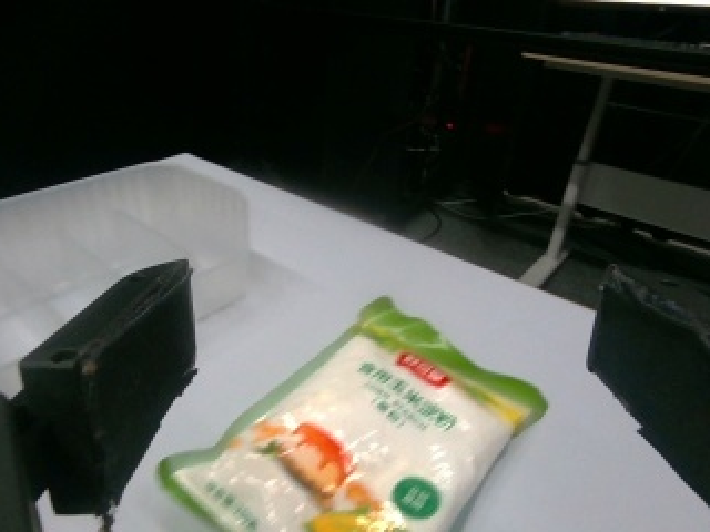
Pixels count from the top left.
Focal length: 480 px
> Let me know whether the packet at pixel <360, 442> is farther from the camera than 20 centimetres. Return a boolean.
True
> What's the depth to pixel <211, 145>? [centimeters]
156.5 centimetres.
> Can you tell how far pixel <267, 267> is from the camera? [centimeters]
48.5 centimetres.
> Let me check the distance from pixel <211, 145> to the packet at pixel <360, 442>. [centimeters]
145.6 centimetres.
> Which lies at a shorter distance from the camera: pixel <296, 415> or pixel <453, 85>?
Pixel <296, 415>.
> Could you tell me how far apart pixel <513, 395> and pixel <296, 415> really are? [centimeters]
15.8 centimetres.
> Is pixel <620, 107> nearer to the camera than pixel <458, 134>, or the other way round?
Pixel <620, 107>.
